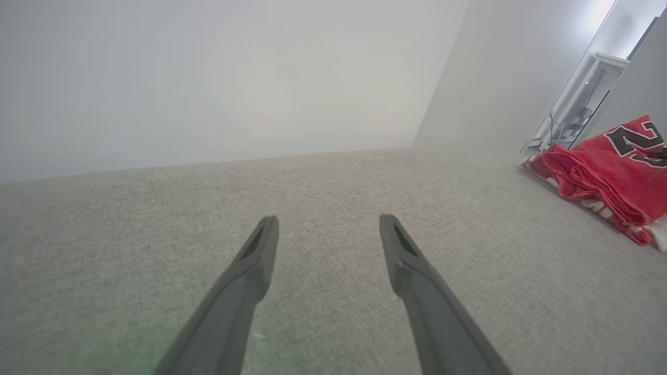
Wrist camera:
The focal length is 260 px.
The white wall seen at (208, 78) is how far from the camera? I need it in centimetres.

Approx. 34.4 centimetres

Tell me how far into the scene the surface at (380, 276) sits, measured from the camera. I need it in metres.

Approx. 0.142 metres

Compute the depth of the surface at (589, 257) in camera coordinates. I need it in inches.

Approx. 7.7 inches

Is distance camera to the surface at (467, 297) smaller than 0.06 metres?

Nope

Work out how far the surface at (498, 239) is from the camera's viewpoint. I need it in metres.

Approx. 0.188 metres

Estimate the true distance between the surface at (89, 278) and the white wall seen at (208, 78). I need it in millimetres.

Approx. 298 millimetres

